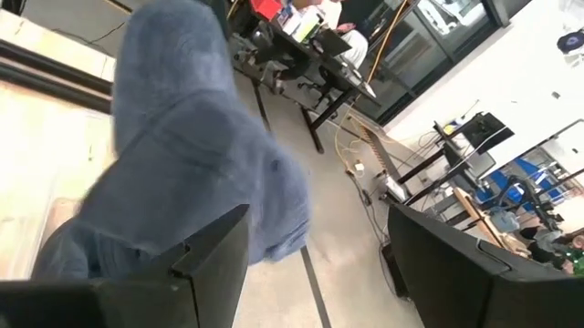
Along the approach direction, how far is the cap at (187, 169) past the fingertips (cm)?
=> 8.0 cm.
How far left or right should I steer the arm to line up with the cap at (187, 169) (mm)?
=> Left by 81 mm.
